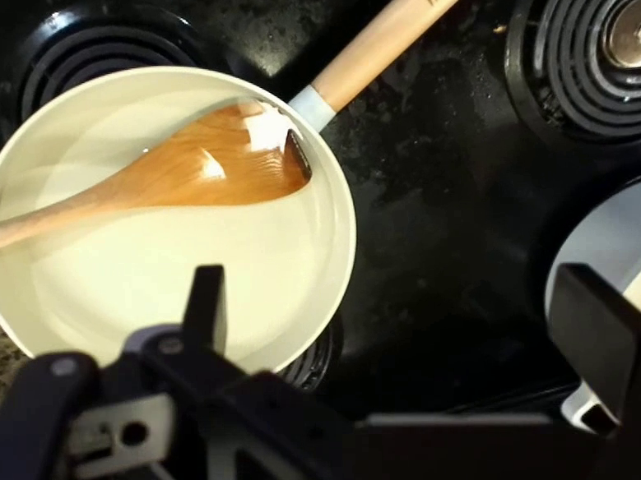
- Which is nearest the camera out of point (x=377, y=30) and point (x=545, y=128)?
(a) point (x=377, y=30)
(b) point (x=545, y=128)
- (a)
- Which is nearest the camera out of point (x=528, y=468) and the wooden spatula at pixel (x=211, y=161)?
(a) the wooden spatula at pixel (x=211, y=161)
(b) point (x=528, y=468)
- (b)
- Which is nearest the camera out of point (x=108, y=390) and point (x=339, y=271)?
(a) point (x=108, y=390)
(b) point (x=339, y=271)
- (a)
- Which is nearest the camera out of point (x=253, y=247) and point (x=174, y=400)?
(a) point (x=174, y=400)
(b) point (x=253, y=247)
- (a)
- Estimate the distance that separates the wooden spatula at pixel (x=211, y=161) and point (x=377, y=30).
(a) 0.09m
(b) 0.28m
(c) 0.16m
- (c)
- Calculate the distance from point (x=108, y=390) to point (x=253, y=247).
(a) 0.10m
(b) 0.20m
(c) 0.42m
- (c)
